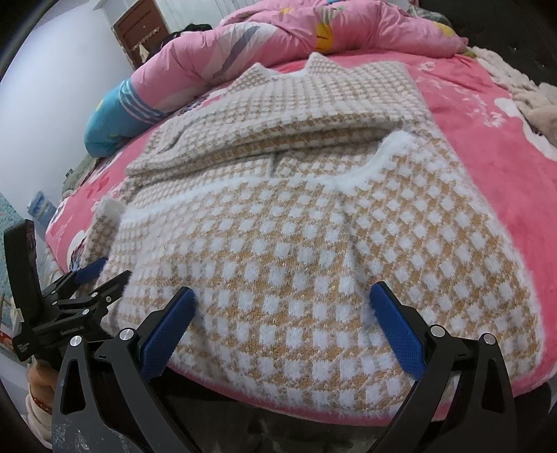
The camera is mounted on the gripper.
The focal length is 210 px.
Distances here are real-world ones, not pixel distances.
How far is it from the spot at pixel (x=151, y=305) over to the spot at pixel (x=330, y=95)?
About 0.243 meters.
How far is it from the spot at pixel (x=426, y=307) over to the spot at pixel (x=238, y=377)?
About 0.103 meters.
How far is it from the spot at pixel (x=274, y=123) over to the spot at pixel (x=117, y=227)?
About 0.209 meters.
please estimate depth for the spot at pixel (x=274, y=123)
About 0.169 meters.
